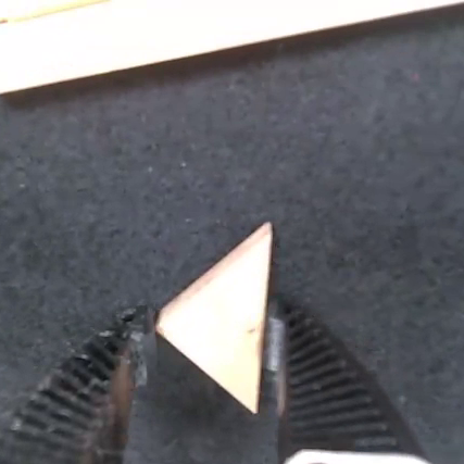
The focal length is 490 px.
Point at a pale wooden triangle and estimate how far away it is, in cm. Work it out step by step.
Pixel: (226, 315)
Edges: (161, 309), (264, 318)
Apparent span = √((264 − 161)² + (318 − 309)²) = 103 px
True span ≈ 2.4 cm
Distance = focal length × true span / apparent span = 490 × 2.4 / 103 = 11.4 cm
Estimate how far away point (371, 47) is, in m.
0.087
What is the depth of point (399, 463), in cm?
7.8
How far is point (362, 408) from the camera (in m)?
0.092
